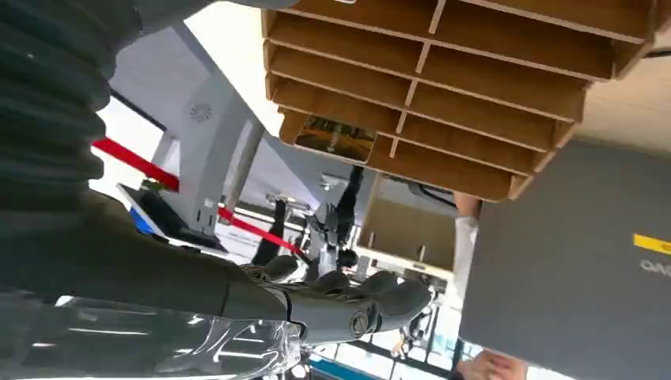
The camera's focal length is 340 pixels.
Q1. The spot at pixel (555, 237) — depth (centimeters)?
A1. 34.2 cm

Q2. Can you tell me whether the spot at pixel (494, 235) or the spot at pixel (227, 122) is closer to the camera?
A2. The spot at pixel (494, 235)

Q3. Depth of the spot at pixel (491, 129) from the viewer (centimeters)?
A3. 23.1 cm

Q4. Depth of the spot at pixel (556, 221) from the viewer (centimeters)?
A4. 34.9 cm

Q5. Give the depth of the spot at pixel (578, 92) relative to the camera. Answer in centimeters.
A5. 21.2 cm

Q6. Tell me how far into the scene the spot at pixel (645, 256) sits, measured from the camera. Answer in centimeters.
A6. 32.5 cm

